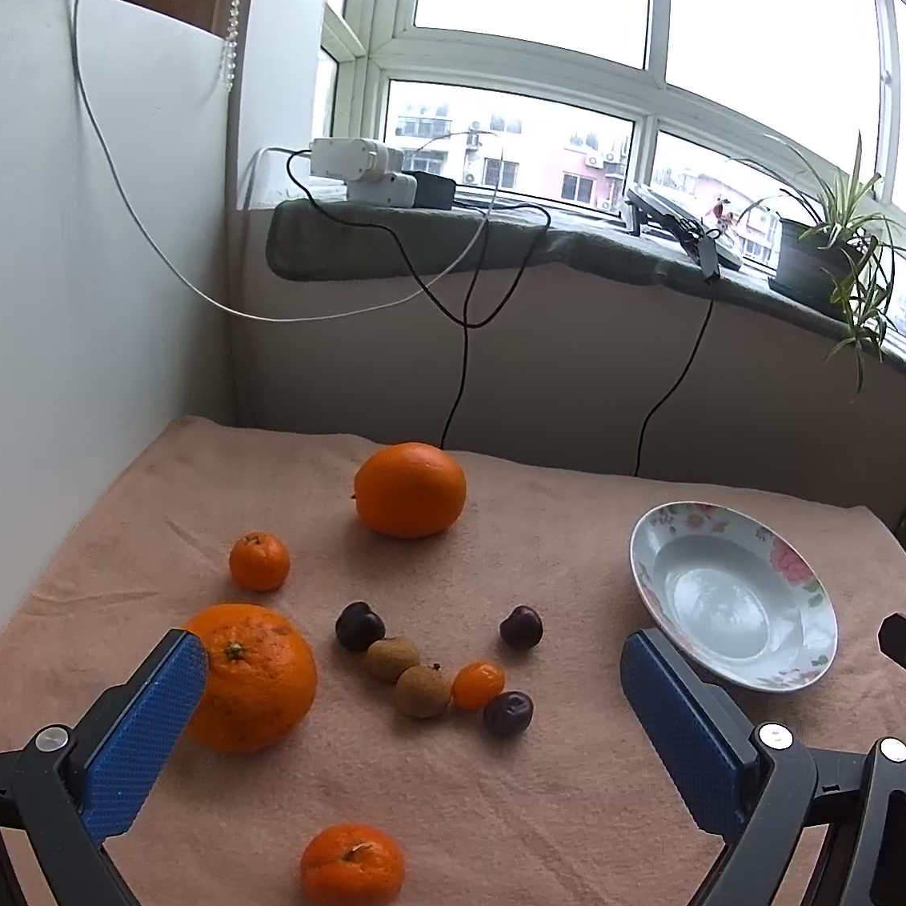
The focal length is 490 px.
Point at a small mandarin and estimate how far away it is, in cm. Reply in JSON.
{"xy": [259, 561], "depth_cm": 27.4}
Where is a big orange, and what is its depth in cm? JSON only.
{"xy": [410, 489], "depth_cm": 31.1}
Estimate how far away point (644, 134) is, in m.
0.902
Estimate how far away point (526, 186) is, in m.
1.076
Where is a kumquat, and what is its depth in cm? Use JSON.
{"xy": [478, 684], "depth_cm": 23.0}
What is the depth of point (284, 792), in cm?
18.6
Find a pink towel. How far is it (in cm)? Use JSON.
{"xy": [504, 821], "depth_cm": 18.3}
